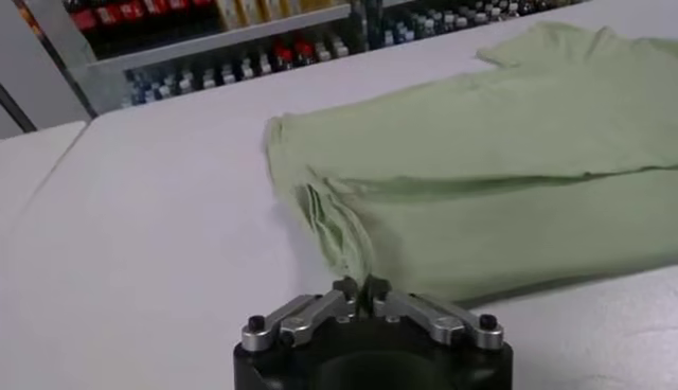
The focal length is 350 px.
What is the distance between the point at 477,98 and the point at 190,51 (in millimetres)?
1046

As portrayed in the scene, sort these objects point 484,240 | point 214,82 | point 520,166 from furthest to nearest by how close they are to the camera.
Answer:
point 214,82, point 520,166, point 484,240

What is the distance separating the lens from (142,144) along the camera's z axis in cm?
48.0

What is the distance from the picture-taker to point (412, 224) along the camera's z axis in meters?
0.298

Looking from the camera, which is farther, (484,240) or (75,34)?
(75,34)

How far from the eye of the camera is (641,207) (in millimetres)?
291

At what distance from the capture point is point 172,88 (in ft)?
4.112

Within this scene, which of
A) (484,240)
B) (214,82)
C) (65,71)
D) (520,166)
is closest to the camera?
(484,240)

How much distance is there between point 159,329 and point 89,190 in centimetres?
24.9

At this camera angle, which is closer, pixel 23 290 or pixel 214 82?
pixel 23 290

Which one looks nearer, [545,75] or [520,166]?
[520,166]

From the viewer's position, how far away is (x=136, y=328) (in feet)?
0.850

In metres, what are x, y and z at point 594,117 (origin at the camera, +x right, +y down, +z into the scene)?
(0.289, -0.093, 0.394)

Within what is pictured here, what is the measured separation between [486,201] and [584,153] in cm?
13.0

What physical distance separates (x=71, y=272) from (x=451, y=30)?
1432 mm

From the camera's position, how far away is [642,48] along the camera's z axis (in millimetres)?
489

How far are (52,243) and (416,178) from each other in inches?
14.60

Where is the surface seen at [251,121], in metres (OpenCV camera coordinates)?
(-0.128, -0.108, 0.489)

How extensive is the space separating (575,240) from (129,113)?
0.636m

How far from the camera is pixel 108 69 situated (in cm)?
113.0

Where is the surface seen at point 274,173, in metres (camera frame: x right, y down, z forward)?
(-0.073, -0.027, 0.379)

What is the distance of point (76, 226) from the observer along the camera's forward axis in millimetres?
362

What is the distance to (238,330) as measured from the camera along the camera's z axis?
24.8 centimetres
